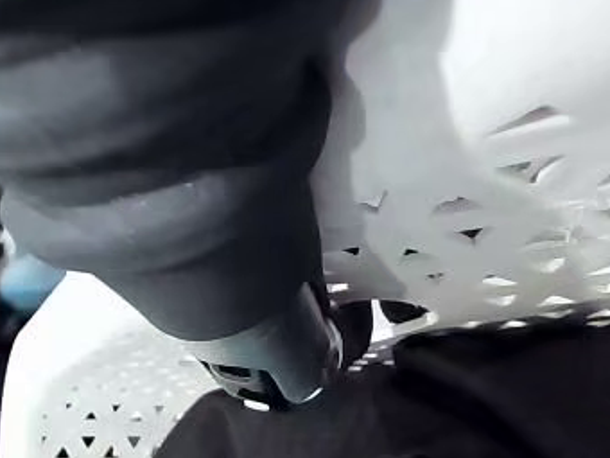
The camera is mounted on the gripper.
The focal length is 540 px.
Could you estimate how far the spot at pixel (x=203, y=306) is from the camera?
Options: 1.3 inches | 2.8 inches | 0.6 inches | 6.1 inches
2.8 inches
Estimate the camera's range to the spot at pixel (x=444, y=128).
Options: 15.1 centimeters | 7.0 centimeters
7.0 centimeters
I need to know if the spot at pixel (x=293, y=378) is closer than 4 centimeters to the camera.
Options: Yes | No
No
